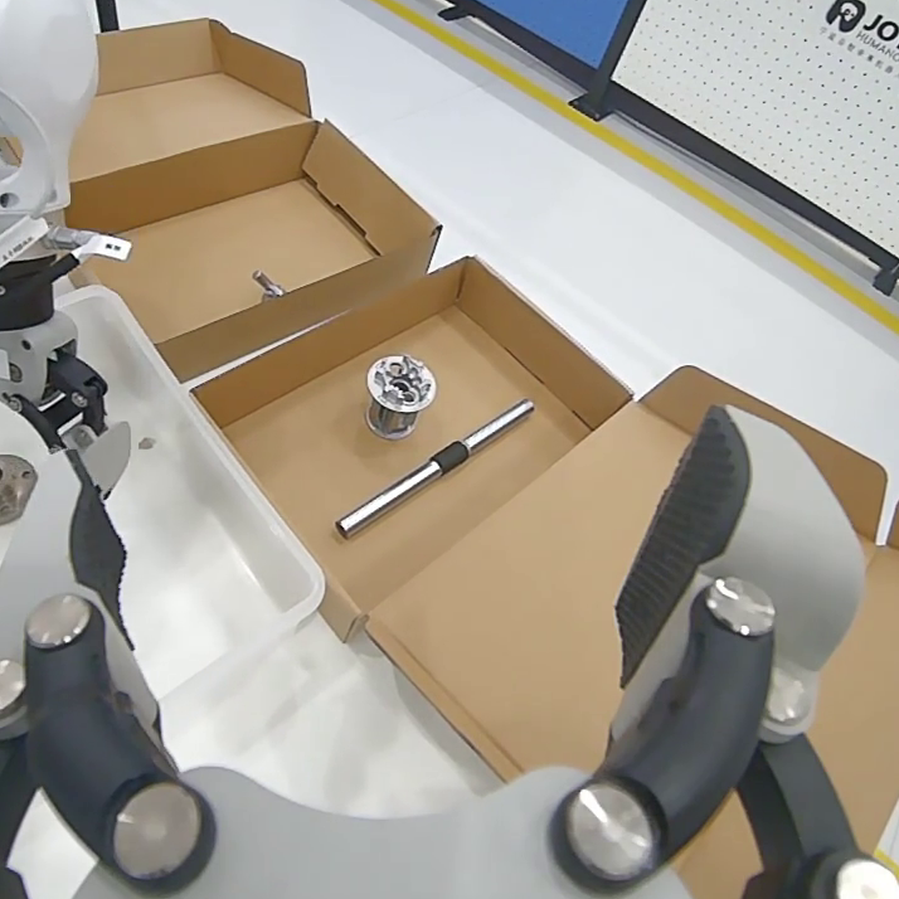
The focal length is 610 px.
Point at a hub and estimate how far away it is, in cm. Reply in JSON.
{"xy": [393, 393], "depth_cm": 51.4}
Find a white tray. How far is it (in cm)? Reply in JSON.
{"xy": [217, 530], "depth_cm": 44.5}
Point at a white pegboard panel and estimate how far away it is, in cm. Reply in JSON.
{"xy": [897, 64], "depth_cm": 149.9}
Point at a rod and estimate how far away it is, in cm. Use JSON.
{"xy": [437, 467], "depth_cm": 50.1}
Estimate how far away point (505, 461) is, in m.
0.529
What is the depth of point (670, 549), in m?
0.092
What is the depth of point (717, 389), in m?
0.496
